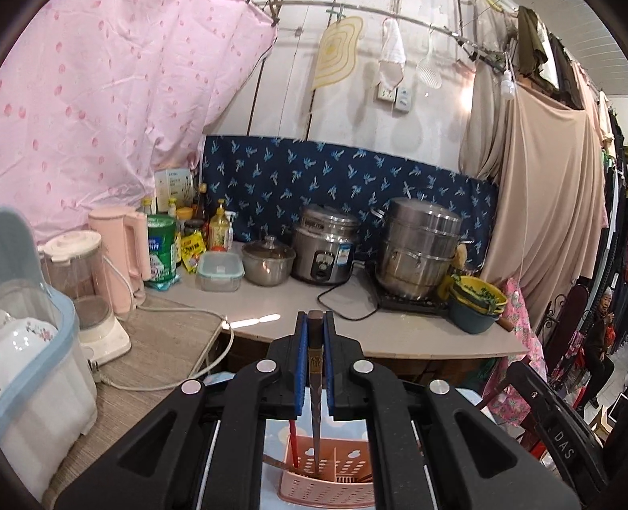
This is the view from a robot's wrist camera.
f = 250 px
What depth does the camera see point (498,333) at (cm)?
72.1 centimeters
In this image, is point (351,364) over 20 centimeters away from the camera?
Nope
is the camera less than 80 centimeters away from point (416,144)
Nope
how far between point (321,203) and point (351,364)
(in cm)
101.5 centimeters
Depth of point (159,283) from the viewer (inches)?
24.9 inches
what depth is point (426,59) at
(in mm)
738 millimeters
